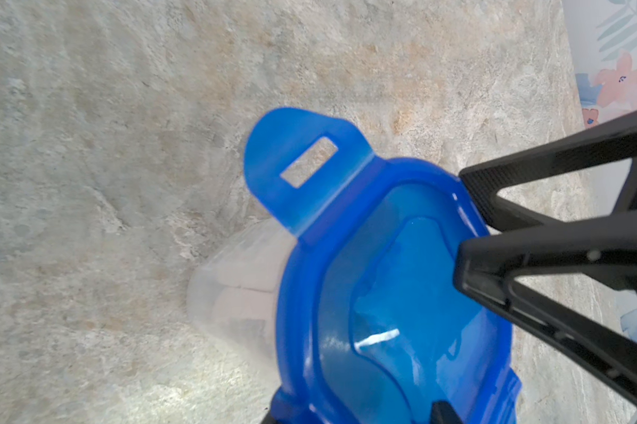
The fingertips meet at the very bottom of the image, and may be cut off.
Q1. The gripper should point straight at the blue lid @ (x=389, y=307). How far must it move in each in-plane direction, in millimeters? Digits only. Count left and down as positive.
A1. -8, -20

